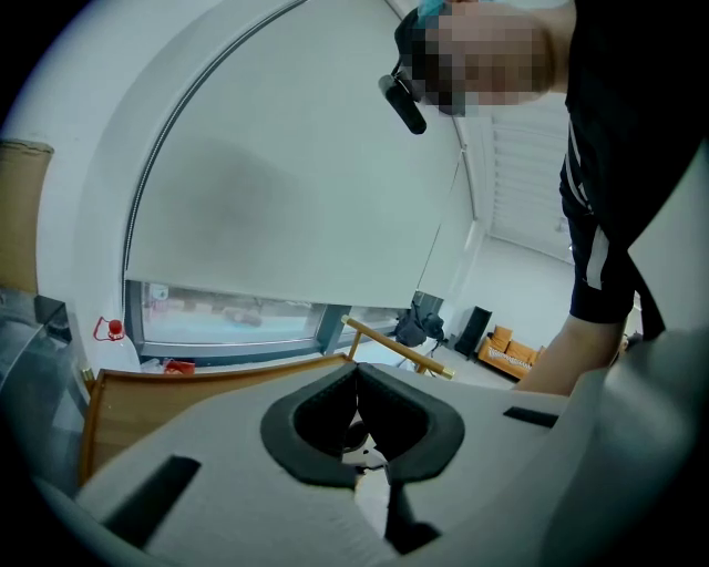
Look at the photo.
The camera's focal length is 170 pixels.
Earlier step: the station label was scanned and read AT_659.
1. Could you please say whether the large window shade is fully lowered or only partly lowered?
Partly lowered
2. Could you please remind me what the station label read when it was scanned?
It read AT_659.
3. From where this photo was taken, how far away is point (465, 168)? Report lengths in centimeters. No need to be exact. Say it as you would aloud.
One hundred seventy-three centimetres.
4. how much further is point (318, 312) than the pale blind at (288, 189) from the cam
Report lengths in centimeters. No need to be exact. Say it as you would aloud.
Fifty-three centimetres.
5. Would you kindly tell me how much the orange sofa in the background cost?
I'm sorry, but the photo can't show what the sofa cost.
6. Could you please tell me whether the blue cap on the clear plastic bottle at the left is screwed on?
The cap on that bottle is actually red rather than blue, and it appears to be on.
